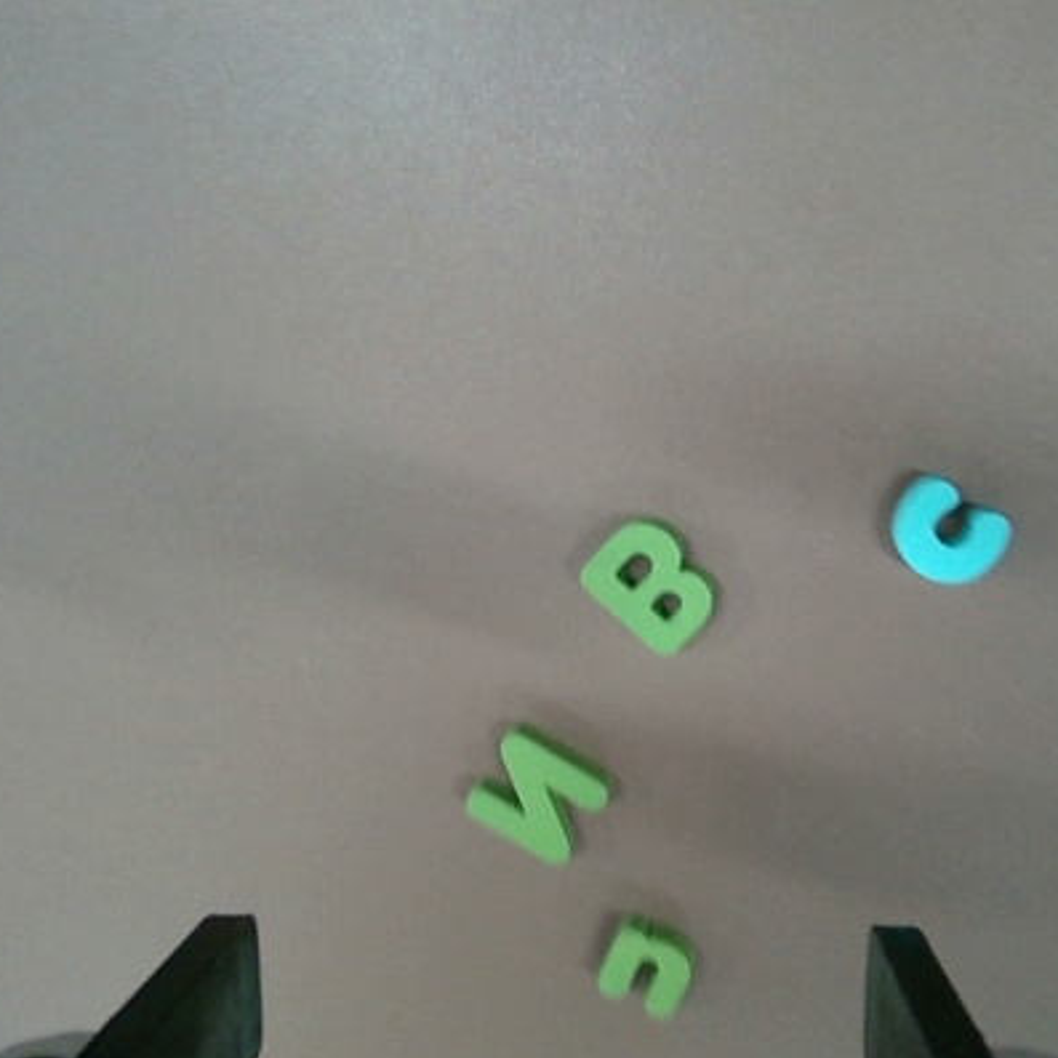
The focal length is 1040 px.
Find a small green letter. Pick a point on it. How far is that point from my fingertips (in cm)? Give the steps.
Where the fingertips would meet: at (564, 974), depth ≈ 16.4 cm
Small green letter: at (646, 958), depth ≈ 28.9 cm
Ahead = object depth − fingertip depth = 28.9 − 16.4 = 12.5 cm
Right of the fingertips ≈ 1.5 cm
Down from the fingertips ≈ 4.3 cm
Distance = √(ahead² + right² + down²) = √(12.5² + 1.5² + 4.3²) = 13.3 cm
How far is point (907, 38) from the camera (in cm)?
21.8
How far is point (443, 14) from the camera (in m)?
0.228
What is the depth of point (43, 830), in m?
0.312
